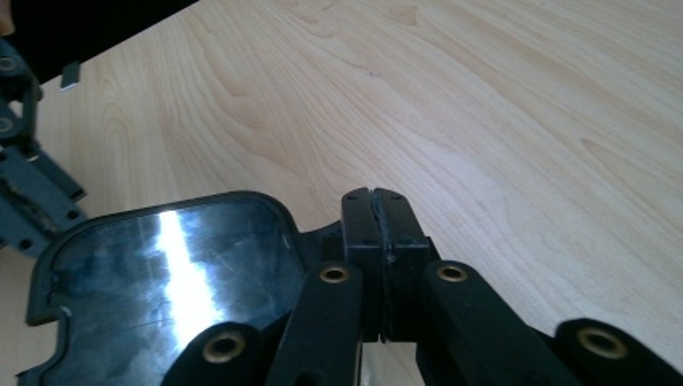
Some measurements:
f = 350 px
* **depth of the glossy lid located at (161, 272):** 0.096 m
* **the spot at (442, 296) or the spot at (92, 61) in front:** The spot at (442, 296)
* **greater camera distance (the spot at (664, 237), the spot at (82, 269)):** The spot at (664, 237)
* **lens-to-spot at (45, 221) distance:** 0.105 m
